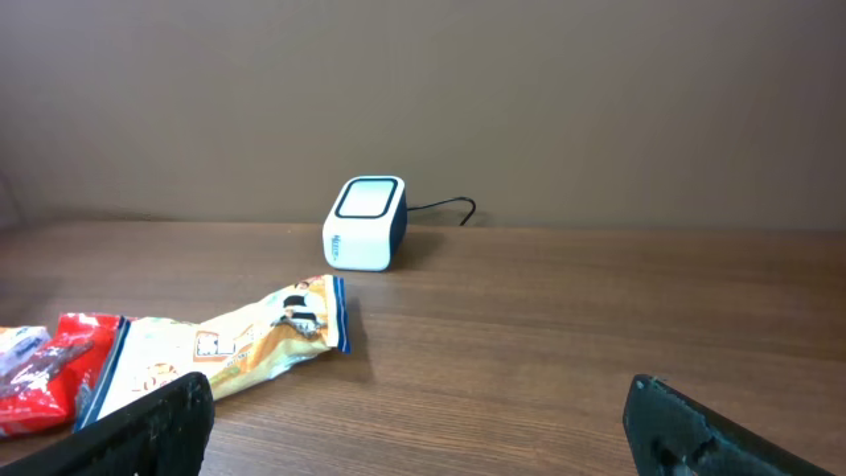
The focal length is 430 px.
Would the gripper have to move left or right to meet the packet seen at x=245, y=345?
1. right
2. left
2
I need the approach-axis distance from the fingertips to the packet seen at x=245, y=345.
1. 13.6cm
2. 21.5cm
2
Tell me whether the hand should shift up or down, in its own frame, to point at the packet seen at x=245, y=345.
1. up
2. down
2
